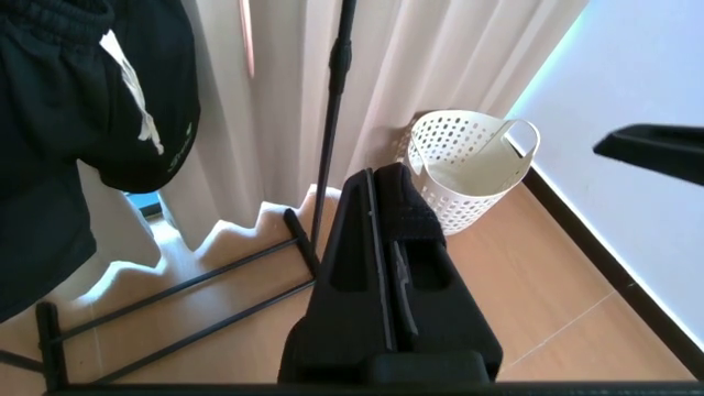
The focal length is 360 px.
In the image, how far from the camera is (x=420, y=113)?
4.120ft

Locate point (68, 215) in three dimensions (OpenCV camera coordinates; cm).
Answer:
(-35.9, 2.4, 45.2)

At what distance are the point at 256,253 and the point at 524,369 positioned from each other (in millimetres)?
933

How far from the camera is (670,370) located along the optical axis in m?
1.176

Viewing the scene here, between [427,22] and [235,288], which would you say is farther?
[235,288]

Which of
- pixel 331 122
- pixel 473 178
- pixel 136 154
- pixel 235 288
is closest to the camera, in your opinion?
pixel 136 154

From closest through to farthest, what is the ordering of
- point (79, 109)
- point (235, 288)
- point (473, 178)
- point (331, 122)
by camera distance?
point (79, 109), point (331, 122), point (235, 288), point (473, 178)

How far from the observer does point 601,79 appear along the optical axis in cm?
119.5

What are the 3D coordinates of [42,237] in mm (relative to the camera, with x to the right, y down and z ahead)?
(-365, 48, 419)

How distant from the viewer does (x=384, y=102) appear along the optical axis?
3.620 ft

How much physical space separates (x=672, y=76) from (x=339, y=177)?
41.12 inches

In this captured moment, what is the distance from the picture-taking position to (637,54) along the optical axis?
3.576 feet

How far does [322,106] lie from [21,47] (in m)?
0.794

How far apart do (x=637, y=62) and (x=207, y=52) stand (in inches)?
48.59

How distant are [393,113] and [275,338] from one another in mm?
789

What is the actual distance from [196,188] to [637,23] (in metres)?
1.374

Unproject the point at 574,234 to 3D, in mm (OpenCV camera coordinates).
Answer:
(893, 152, 1421)

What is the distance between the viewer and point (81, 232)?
47.8 cm

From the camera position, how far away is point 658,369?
1174mm

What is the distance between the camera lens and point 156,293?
3.600 feet

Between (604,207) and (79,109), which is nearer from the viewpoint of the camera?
(79,109)

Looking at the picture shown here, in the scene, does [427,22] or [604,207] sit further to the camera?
[604,207]

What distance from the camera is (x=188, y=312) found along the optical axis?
3.547ft
